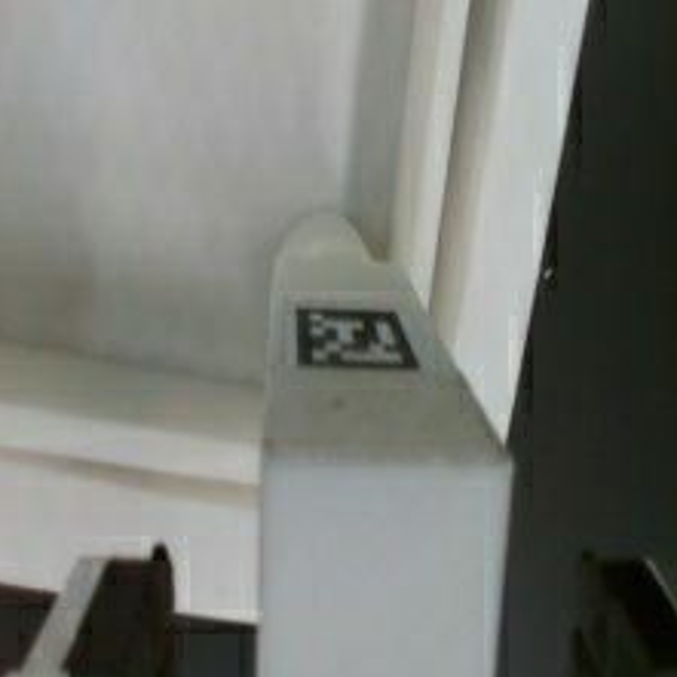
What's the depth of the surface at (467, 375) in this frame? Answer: around 0.137 m
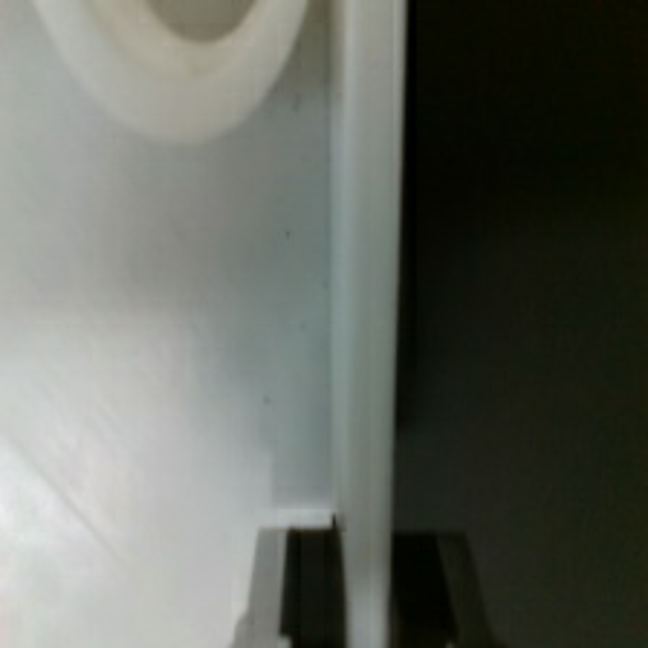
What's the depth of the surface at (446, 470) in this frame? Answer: around 0.122 m
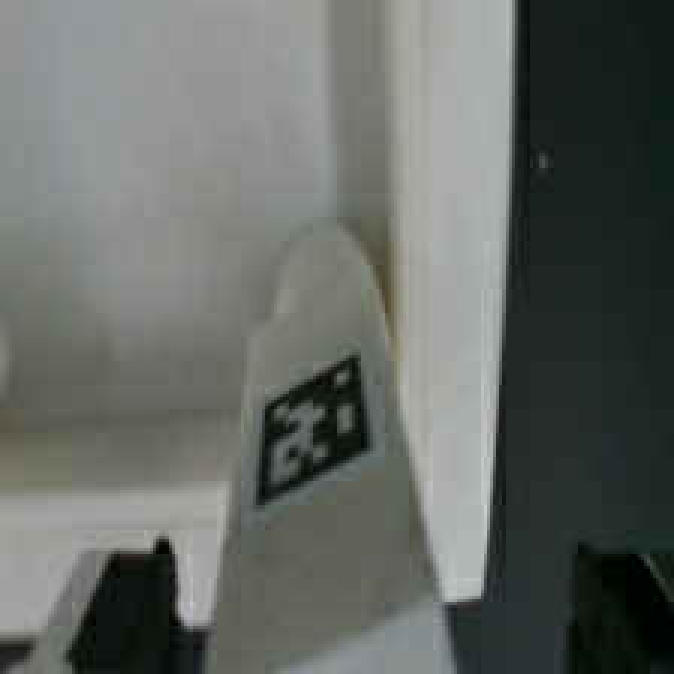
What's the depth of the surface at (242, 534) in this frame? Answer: around 0.079 m
